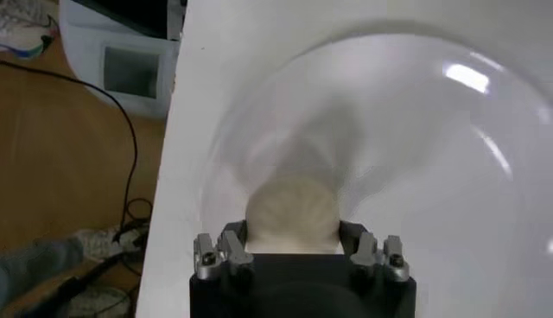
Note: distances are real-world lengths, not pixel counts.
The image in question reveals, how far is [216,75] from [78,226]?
1.193 meters

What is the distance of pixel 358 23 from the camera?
0.247 metres

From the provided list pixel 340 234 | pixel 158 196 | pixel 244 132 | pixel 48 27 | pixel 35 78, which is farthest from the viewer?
pixel 35 78

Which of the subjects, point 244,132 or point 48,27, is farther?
point 48,27

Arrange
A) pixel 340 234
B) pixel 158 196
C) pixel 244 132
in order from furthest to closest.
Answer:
pixel 158 196 > pixel 244 132 > pixel 340 234

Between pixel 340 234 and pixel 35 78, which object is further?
pixel 35 78

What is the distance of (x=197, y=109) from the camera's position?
26.6cm

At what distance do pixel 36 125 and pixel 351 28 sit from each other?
1.351 meters

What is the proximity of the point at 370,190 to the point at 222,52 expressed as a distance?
18.4 centimetres

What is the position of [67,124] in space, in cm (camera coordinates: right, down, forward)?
(-83.6, -13.9, 110.6)

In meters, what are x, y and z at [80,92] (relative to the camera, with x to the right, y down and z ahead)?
(-0.775, -0.266, 1.093)

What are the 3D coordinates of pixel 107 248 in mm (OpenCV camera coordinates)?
(-642, 329, 1047)

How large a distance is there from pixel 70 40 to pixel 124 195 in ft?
1.837

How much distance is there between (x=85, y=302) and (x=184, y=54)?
47.30 inches

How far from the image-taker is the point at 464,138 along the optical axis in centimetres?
23.4

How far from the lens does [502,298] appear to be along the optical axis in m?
0.240

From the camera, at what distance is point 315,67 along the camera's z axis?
0.231m

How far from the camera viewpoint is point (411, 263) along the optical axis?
0.817 ft

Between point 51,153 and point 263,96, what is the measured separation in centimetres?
126.0

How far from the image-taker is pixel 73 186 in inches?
44.00

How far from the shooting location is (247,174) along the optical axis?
0.251 meters

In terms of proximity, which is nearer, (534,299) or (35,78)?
(534,299)

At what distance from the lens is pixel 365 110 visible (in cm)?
24.1
